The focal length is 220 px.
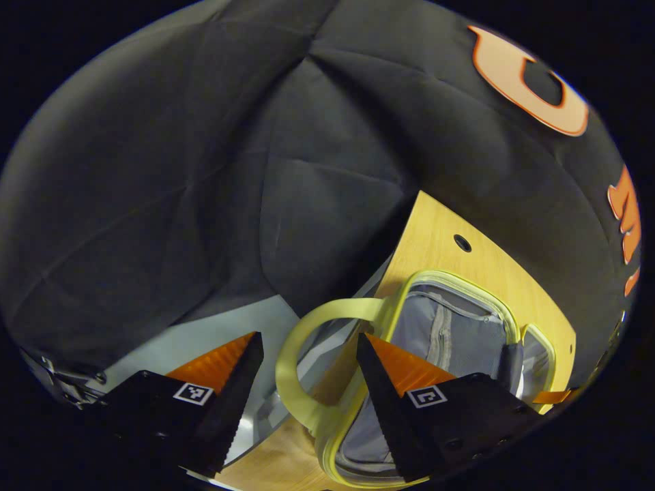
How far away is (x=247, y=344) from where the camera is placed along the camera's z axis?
0.115 m

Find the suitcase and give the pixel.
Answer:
[443, 328]

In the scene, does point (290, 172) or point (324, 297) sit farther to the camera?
point (324, 297)

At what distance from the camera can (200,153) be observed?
39.3 cm

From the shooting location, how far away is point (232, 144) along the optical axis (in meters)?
0.457

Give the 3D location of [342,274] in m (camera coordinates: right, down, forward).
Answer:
(0.060, 0.126, 0.826)

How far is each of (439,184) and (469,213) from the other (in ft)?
0.425

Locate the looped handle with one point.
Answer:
(290, 354)

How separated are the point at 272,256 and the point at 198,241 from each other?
0.956ft

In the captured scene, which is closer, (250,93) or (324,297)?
(250,93)

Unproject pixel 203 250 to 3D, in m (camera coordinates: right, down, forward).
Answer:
(-0.350, 0.015, 0.548)

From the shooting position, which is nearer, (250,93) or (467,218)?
(250,93)

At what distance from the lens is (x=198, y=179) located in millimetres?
431

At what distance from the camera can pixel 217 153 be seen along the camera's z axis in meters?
0.438

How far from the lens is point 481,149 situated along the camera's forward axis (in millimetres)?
390

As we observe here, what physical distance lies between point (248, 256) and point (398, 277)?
0.555 meters

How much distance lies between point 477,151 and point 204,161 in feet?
2.174

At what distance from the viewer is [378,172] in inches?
23.82

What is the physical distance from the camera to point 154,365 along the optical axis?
43.5 cm
